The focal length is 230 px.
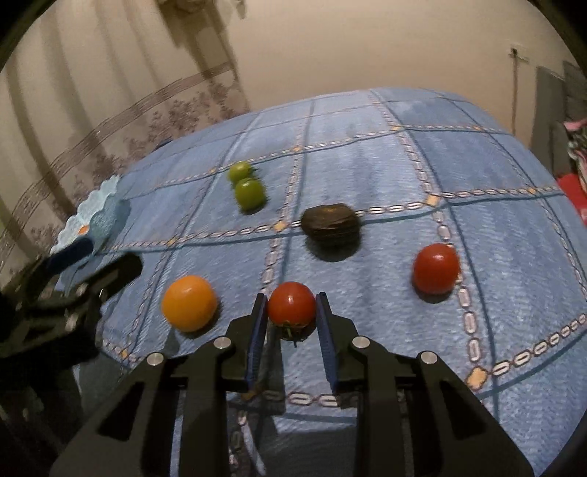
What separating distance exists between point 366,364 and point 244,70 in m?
1.241

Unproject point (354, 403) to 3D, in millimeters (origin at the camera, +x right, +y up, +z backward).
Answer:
(31, -80, -89)

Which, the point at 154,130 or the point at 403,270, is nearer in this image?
the point at 403,270

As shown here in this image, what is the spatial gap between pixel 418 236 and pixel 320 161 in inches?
5.38

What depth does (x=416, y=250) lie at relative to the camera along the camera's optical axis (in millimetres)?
131

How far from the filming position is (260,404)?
0.101 m

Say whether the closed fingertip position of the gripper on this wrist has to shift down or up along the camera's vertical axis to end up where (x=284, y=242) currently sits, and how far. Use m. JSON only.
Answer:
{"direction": "up", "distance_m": 0.036}

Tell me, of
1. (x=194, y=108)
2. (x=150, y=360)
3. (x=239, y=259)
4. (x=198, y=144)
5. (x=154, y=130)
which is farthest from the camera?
(x=194, y=108)

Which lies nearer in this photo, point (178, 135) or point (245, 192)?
point (245, 192)

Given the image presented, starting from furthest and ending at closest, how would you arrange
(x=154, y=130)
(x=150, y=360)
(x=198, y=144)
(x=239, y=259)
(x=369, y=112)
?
(x=154, y=130), (x=198, y=144), (x=369, y=112), (x=239, y=259), (x=150, y=360)

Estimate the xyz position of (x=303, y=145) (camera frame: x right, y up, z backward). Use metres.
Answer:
(0.014, 0.122, -0.268)

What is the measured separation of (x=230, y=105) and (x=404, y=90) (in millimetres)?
932

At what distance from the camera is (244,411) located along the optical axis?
99 mm

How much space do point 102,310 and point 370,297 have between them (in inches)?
10.79

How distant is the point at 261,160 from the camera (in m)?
0.272

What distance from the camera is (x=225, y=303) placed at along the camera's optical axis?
0.151 metres

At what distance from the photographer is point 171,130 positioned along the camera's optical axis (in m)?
0.636

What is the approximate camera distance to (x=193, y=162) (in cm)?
34.3

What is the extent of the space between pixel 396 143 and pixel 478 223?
13.2cm

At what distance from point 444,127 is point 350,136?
127mm

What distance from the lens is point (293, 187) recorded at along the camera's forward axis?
0.215 m

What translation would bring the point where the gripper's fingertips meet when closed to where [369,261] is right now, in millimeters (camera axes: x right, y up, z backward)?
(49, 24, -11)

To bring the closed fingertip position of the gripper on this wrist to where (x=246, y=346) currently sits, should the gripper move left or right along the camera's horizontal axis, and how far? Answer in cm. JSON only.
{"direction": "left", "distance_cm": 1.8}

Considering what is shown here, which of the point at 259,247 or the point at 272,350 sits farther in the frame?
the point at 259,247

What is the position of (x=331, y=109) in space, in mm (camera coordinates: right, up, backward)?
(69, 229, -339)

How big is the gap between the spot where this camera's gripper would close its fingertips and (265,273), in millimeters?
39

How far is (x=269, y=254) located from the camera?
169 mm
